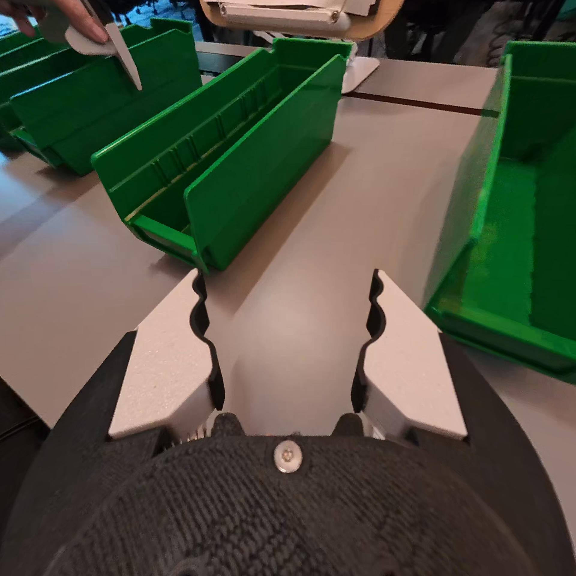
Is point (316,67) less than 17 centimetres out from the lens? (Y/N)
N.
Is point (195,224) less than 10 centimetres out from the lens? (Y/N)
N.
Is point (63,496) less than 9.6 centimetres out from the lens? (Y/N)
Y.
